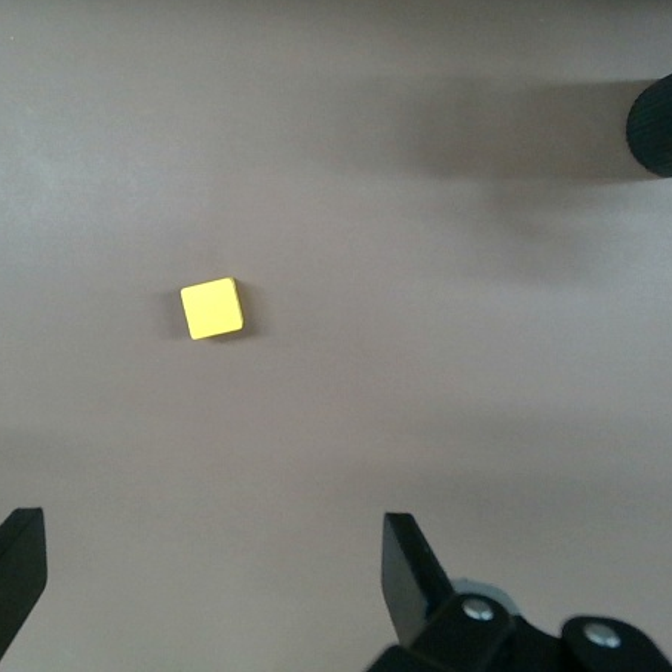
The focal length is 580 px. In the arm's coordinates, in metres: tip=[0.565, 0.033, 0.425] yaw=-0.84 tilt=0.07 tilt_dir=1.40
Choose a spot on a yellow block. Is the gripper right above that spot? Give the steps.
Yellow block: at (212, 304)
Where the gripper would land: (261, 351)
Gap right in the image ≈ -0.044 m
Gap up in the image ≈ 0.050 m
Image right, in the arm's axes = (cos(yaw), sin(yaw)) = (cos(-0.84), sin(-0.84)) = (0.667, -0.745)
Image up, in the arm's axes = (-sin(yaw), cos(yaw)) = (0.745, 0.667)
Move = gap right × image right + gap up × image up = -0.044 × (0.667, -0.745) + 0.050 × (0.745, 0.667) = (0.008, 0.066) m
Target = tip + move = (0.565, 0.033) + (0.008, 0.066) = (0.573, 0.099) m
Distance to move = √(0.008² + 0.066²) = 0.066 m
Lined up (within 0.02 m)? 0.066 ≥ 0.02, so no
